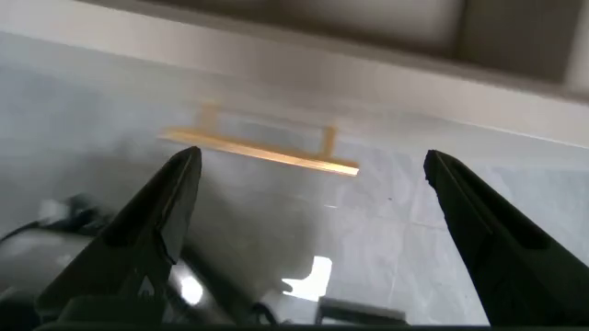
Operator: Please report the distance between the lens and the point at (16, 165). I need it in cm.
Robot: ~66.4 centimeters.
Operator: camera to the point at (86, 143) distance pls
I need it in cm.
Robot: ~65.2 centimeters.
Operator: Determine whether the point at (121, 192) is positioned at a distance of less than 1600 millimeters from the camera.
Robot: Yes.
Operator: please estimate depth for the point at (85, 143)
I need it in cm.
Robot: ~65.3 centimeters.
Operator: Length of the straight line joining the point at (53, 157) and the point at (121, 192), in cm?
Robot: ~16.8 centimeters.
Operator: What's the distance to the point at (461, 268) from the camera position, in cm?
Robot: ~68.9 centimeters.
